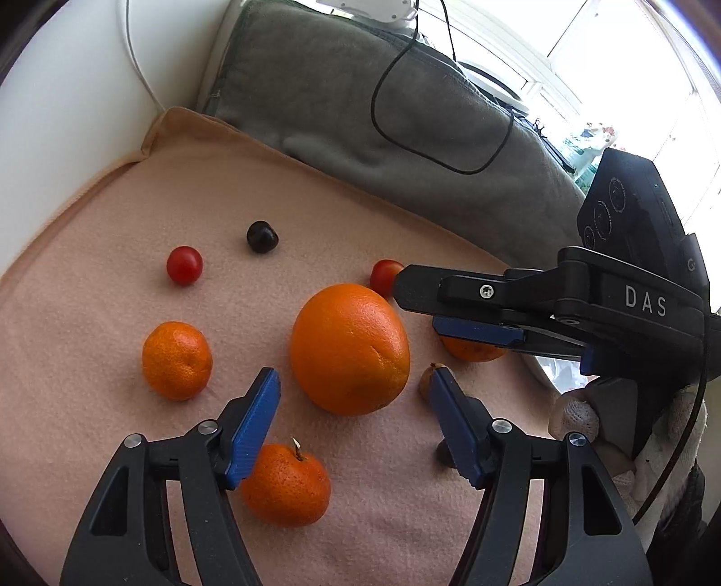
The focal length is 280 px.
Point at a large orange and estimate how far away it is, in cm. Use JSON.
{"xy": [349, 341], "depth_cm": 11.9}
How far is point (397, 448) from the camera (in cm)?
15.1
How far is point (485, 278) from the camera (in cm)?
9.5
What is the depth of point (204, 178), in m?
0.221
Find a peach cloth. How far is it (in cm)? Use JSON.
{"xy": [376, 454], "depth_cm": 14.3}
